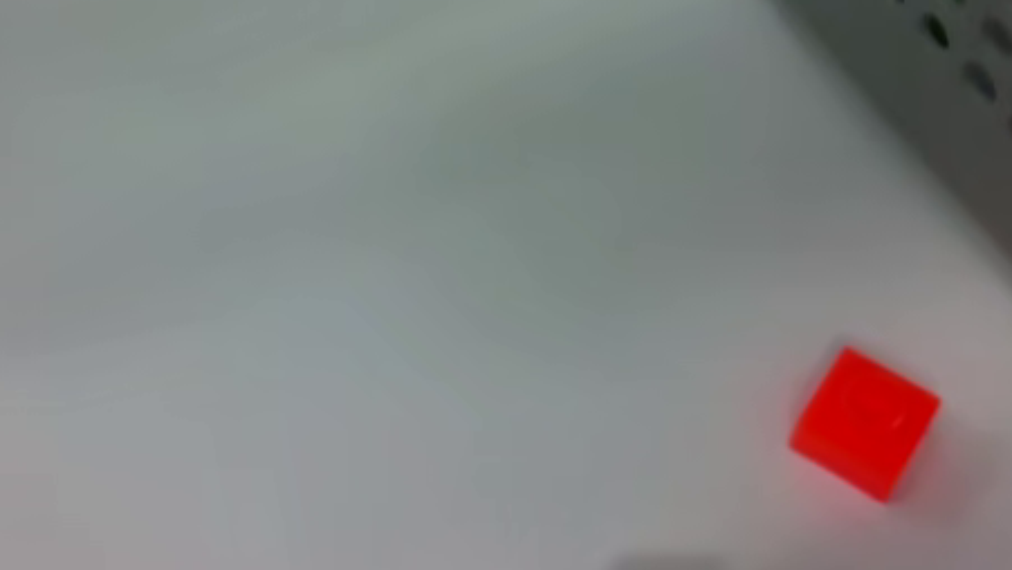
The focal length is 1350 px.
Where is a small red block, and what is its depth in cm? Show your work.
Pixel: (867, 420)
Endpoints: (837, 471), (892, 371)
Apparent size = √((892 - 837)² + (471 - 371)²) = 114 px
True size ≈ 1.7 cm
Distance from the camera = focal length · true size / apparent size = 1350 · 1.7 / 114 = 20.1 cm
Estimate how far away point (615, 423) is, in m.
0.213
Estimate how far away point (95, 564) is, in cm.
21.1
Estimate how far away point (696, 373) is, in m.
0.216
